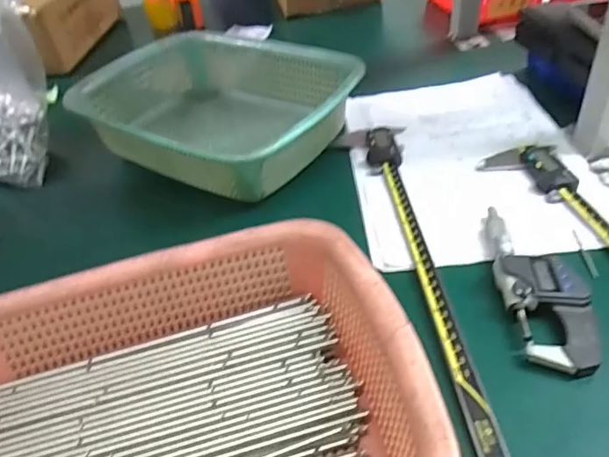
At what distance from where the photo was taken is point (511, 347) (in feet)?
1.14

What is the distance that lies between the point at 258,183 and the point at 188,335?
170 mm

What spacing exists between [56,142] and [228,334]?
39.7 centimetres

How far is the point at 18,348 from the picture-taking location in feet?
1.17

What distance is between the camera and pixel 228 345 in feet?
1.15

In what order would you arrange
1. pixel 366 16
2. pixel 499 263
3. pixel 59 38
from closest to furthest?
1. pixel 499 263
2. pixel 59 38
3. pixel 366 16

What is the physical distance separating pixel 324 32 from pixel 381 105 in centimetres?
33.8

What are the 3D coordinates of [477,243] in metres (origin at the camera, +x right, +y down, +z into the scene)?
(0.144, 0.012, 0.422)

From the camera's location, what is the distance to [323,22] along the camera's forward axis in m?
0.88

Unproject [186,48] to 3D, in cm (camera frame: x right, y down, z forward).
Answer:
(-14.8, -22.6, 64.0)

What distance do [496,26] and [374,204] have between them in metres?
0.40

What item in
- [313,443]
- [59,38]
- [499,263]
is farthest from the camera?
[59,38]

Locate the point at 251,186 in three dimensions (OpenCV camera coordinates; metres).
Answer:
(-0.049, -0.039, 0.471)

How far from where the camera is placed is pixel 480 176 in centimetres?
48.8

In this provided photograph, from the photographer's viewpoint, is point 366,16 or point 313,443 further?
point 366,16

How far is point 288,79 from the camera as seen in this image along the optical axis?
60.7 cm

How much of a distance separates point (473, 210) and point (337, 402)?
0.22 metres

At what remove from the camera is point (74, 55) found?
0.79 metres

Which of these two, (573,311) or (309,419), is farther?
(573,311)

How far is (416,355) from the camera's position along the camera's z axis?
0.884 feet

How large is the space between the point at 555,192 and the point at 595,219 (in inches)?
1.62

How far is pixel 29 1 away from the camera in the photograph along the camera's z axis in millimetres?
688

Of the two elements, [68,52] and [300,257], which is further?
[68,52]
